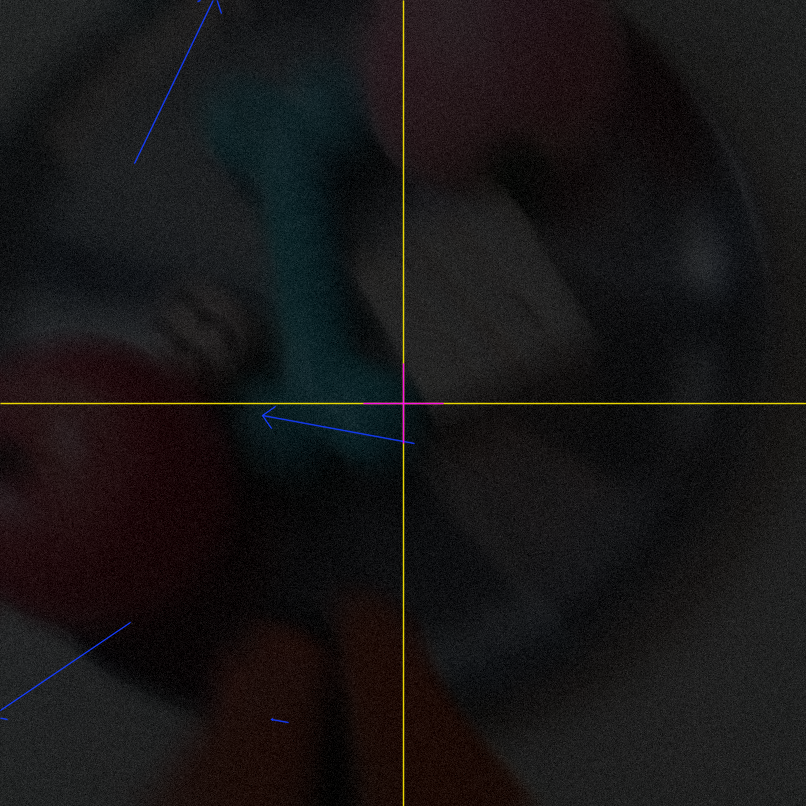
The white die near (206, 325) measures 2.6 centimetres across.
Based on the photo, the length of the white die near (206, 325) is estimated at 3.7 centimetres.
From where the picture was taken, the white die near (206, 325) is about 33.1 centimetres away.
